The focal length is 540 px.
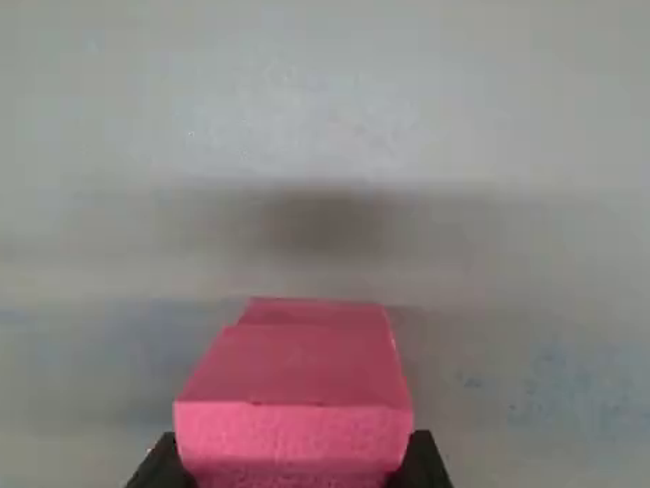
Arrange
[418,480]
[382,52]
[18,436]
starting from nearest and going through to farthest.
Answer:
1. [418,480]
2. [382,52]
3. [18,436]

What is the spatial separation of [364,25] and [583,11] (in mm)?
95

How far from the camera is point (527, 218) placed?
24.8 cm

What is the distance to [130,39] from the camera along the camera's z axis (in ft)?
0.788

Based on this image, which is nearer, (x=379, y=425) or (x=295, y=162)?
(x=379, y=425)

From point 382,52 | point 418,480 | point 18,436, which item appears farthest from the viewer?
point 18,436

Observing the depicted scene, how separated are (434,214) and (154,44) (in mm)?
144

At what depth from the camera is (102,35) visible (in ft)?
0.788

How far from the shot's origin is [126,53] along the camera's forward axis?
0.241 meters

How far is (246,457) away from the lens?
0.380 feet

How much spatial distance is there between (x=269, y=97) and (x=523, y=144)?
115 millimetres

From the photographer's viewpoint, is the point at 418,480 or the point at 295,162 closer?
the point at 418,480

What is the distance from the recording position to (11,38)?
241mm

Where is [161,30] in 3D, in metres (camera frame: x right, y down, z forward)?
(-0.070, -0.092, 0.240)

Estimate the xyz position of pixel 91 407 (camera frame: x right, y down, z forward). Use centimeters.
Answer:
(-11.4, 8.0, 26.0)

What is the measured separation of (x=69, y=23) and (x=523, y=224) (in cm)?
21.9

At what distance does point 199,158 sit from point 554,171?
0.526 ft

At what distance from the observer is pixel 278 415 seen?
0.114m

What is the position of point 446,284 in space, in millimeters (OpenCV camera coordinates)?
(57, 19, 252)

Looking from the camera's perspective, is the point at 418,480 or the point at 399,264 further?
the point at 399,264

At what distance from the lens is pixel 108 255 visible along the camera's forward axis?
25.1cm

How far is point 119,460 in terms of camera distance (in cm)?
26.4
